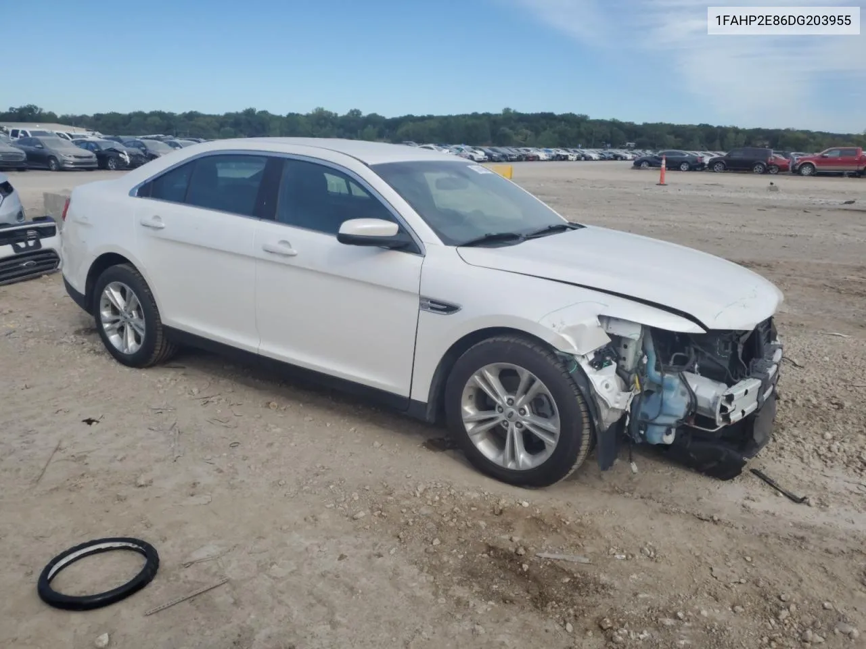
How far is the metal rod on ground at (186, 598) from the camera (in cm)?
303.4
